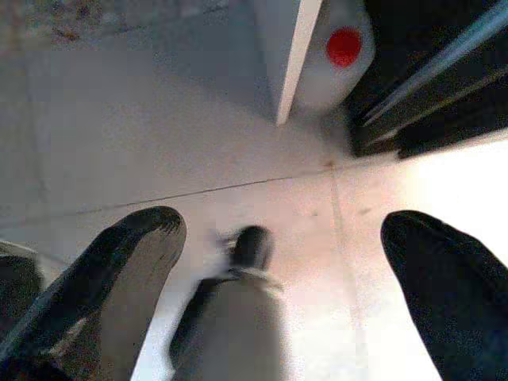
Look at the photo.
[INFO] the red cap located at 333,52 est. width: 46 millimetres
